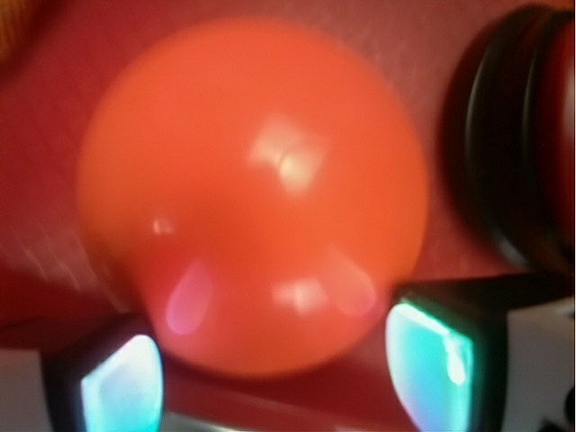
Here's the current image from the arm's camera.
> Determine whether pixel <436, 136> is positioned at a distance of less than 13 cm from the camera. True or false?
True
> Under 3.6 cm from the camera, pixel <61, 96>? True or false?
False
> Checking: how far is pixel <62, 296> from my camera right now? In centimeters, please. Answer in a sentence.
In this image, the depth of pixel <62, 296> is roughly 8.0 cm.
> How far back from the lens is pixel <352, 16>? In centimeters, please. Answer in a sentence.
Pixel <352, 16> sits 9.0 cm from the camera.
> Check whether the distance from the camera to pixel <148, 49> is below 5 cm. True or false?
False
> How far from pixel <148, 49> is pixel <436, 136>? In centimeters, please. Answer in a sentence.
The vector from pixel <436, 136> to pixel <148, 49> has a length of 9.4 cm.
